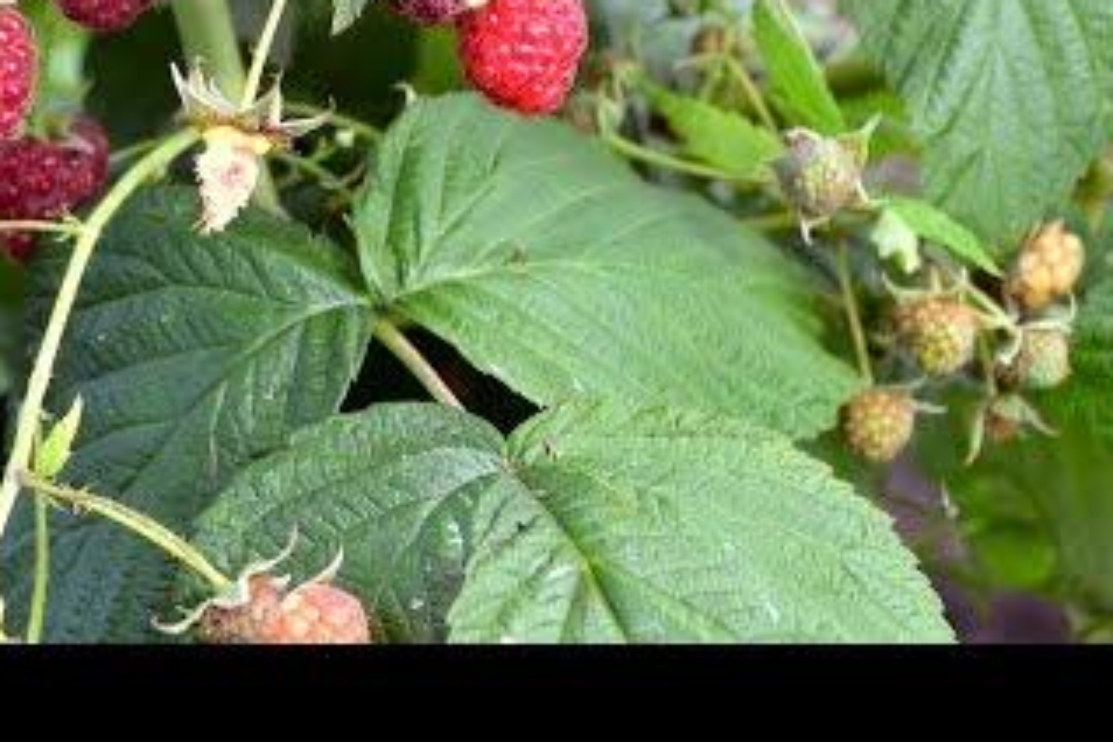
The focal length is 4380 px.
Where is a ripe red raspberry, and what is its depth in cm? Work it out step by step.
Position in the image: (288, 617)
Opposite edges: (201, 617), (365, 614)
Span in pixels = √((365 − 201)² + (617 − 614)²) = 164 px
True span ≈ 2.1 cm
Distance from the camera = focal length × true span / span in pixels = 4380 × 2.1 / 164 = 56.1 cm
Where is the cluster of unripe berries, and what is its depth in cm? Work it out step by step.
Position in the image: (960, 341)
Opposite edges: (852, 449), (1083, 260)
Span in pixels = √((1083 − 852)² + (449 − 260)²) = 298 px
True span ≈ 4.6 cm
Distance from the camera = focal length × true span / span in pixels = 4380 × 4.6 / 298 = 67.6 cm
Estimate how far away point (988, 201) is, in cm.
68.6
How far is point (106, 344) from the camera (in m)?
0.651
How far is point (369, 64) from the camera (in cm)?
73.5
